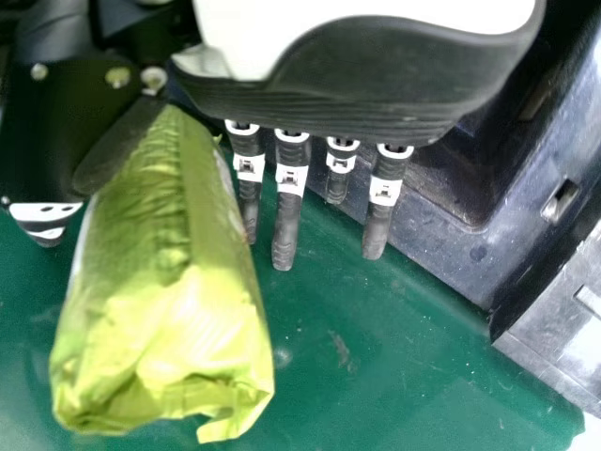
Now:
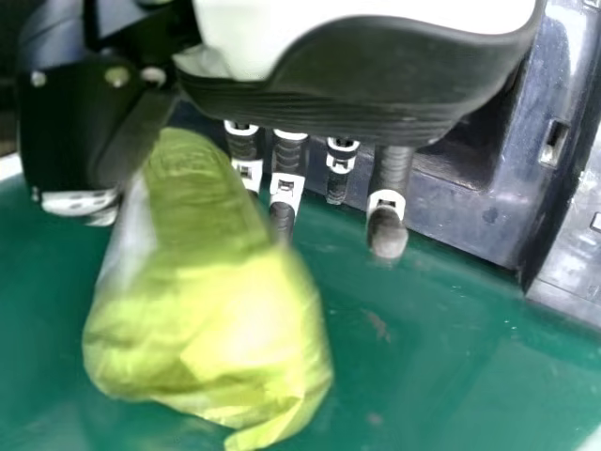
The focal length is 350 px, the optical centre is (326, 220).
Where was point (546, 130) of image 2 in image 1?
[556, 184]
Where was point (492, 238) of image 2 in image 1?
[474, 276]
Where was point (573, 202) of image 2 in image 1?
[564, 269]
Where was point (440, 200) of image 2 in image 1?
[432, 227]
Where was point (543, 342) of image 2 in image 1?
[497, 393]
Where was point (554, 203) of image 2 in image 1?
[544, 260]
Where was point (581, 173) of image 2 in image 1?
[581, 242]
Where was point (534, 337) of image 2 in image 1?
[490, 387]
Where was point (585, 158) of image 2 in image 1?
[589, 226]
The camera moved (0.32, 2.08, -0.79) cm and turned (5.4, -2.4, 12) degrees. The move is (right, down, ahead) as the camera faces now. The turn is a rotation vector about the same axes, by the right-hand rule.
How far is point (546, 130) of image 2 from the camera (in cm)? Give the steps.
Same point in image 1: (556, 184)
Lens distortion: too large to triangulate
Depth by eye ≈ 17.3 cm
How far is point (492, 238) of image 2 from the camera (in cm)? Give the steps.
Same point in image 1: (474, 276)
Lens distortion: too large to triangulate
Depth by eye ≈ 20.3 cm
